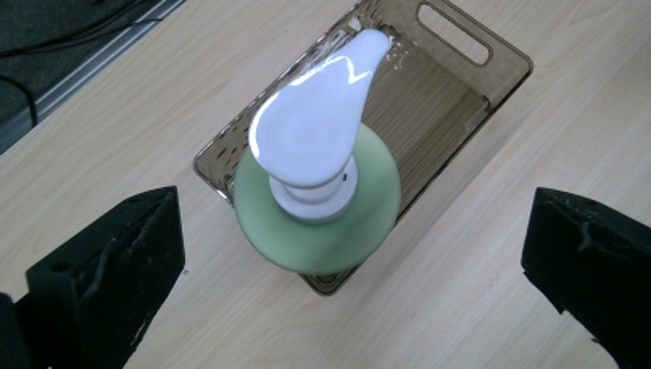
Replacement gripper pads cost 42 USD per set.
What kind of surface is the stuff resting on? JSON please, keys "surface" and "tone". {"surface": "wood-grain tabletop", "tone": "light"}
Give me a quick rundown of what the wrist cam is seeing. A green bottle with a white pump top is seen from above, overlapping a translucent brown plastic tray on a light wood-look surface. The black gripper jaws are open at the left and right edges. Some dark cables show in the top left corner.
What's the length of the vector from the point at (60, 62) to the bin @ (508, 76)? about 128.7 centimeters
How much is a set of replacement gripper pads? 42 USD
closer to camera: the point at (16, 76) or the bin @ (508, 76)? the bin @ (508, 76)
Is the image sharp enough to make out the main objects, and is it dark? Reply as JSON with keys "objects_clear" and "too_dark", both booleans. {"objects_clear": true, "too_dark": false}
